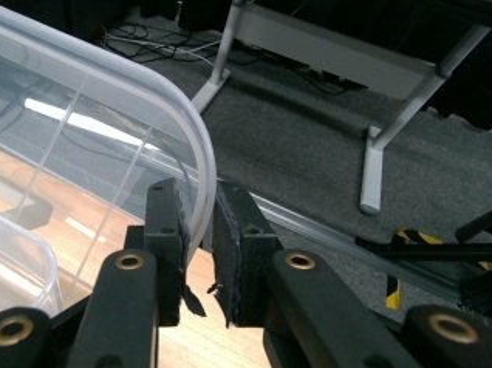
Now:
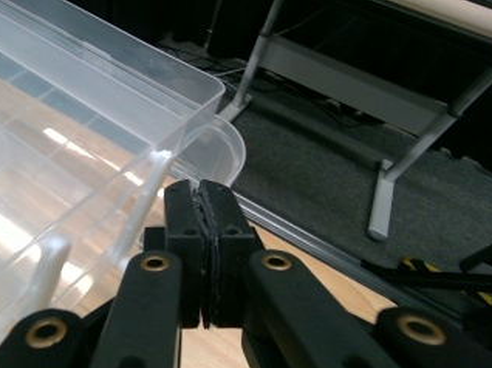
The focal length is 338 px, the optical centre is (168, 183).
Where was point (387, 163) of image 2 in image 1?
[375, 130]
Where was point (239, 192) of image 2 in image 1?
[224, 178]
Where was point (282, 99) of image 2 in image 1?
[262, 71]
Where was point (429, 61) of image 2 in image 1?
[413, 17]
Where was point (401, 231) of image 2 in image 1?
[393, 201]
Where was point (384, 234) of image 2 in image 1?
[377, 207]
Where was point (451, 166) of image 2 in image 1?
[438, 125]
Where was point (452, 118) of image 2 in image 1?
[441, 79]
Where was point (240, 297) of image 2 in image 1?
on the gripper
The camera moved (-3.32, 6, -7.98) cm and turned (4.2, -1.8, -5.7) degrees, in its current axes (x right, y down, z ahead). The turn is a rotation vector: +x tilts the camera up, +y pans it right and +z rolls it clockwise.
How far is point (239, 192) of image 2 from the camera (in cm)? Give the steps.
Match in image 1: (224, 178)
Lens distortion: small
With the camera's turn undone = (224, 178) rotated by (-4.2, 1.8, 5.7) degrees = (234, 209)
Parallax in y = 209 - 192 = 17 px
Pixels from centre = 209 - 183 = 26 px
Depth = (focal length · move down - pixels from centre · move ahead) / parallax = (338 · 6 - 26 · (-7.98)) / 17 = (2028 - (-207.48)) / 17 = 2235.48 / 17 = 131.5 cm
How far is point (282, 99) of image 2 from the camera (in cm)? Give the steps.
Match in image 1: (262, 71)
Lens distortion: small
With the camera's turn undone = (262, 71) rotated by (-4.2, 1.8, 5.7) degrees = (281, 107)
Parallax in y = 107 - 99 = 8 px, too small to triangulate
Depth by eye ≈ 180.3 cm
